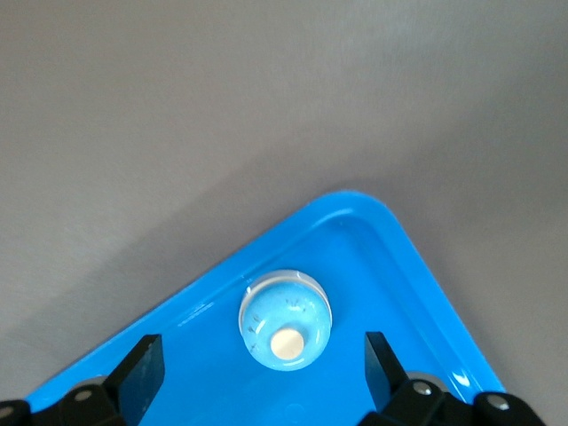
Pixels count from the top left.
Left or right of the claw is the tray at x=343, y=240?
=> right
Which one, up or down in the camera frame, makes the tool point straight at the tray at x=343, y=240?
=> up
What is the remaining forward travel for the fingers to reach the tray at x=343, y=240 in cm? Just the number.
=> 7.8
